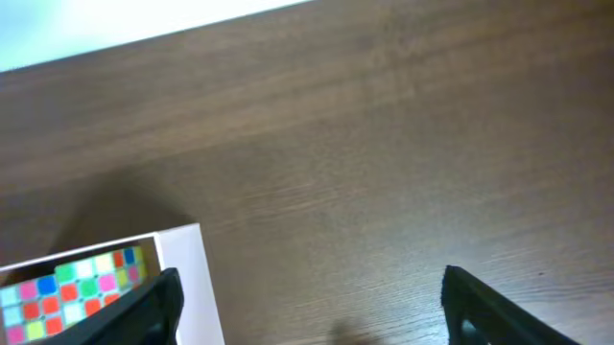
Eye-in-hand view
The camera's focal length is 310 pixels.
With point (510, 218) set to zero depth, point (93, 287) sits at -5.9 cm.
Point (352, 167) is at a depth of 36.3 cm.
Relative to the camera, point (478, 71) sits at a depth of 37.1 cm.
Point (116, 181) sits 36.4 cm from the camera.
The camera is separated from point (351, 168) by 36.2 cm.
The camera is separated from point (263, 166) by 36.4 cm.
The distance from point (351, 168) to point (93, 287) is 29.0 cm.
